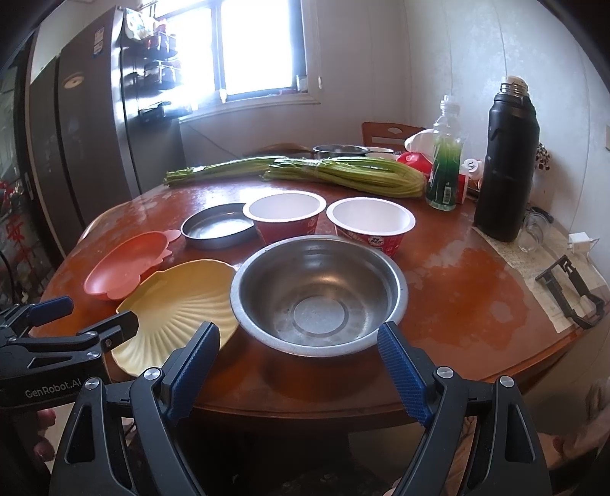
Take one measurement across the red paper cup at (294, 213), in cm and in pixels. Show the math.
True size ≈ 9.2 cm
Opposite edges: (254, 223), (325, 206)
Apparent size = √((325 - 254)² + (223 - 206)²) = 73 px
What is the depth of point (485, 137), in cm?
65.4
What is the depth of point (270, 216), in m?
0.346
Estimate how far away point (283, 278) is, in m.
0.240
